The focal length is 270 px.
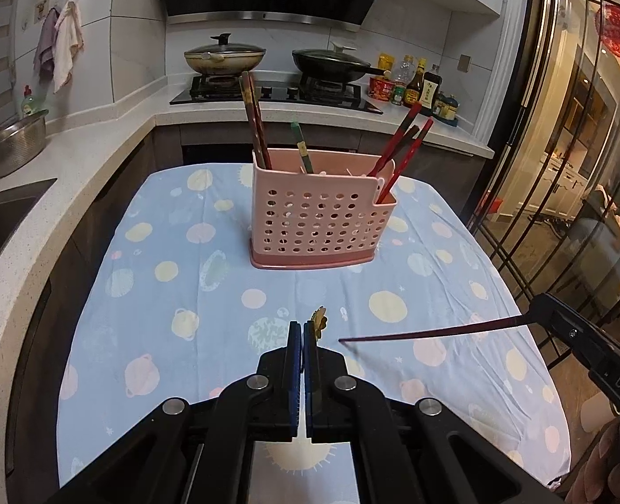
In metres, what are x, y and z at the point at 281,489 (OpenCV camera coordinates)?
(-0.024, 0.212, 0.174)

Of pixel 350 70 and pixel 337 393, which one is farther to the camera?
pixel 350 70

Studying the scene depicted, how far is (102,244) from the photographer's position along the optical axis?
0.442 m

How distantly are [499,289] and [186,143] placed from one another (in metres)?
0.914

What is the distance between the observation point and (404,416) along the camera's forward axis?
68 mm

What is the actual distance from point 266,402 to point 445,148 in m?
1.102

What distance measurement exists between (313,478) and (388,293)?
255mm

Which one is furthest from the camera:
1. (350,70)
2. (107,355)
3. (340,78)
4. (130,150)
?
(340,78)

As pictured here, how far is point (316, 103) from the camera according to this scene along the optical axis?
0.837 meters

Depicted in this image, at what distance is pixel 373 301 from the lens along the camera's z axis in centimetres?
35.1

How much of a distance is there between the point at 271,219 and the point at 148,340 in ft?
0.651

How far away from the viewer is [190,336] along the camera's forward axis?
0.885 ft

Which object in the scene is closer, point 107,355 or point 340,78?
point 107,355

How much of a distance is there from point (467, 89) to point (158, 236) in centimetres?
142.7

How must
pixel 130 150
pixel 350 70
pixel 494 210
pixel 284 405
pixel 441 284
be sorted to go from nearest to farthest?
pixel 284 405
pixel 441 284
pixel 130 150
pixel 350 70
pixel 494 210

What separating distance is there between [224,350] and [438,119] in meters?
1.335

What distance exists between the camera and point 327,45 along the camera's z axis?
1.052 m

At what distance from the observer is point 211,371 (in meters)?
0.248

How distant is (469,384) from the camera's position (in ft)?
0.897

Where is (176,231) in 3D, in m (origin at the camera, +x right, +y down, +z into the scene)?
(-0.204, -0.033, 0.382)

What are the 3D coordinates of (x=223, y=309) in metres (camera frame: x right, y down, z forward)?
(-0.101, 0.068, 0.303)

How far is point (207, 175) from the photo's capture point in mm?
487

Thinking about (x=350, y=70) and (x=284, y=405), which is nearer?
(x=284, y=405)
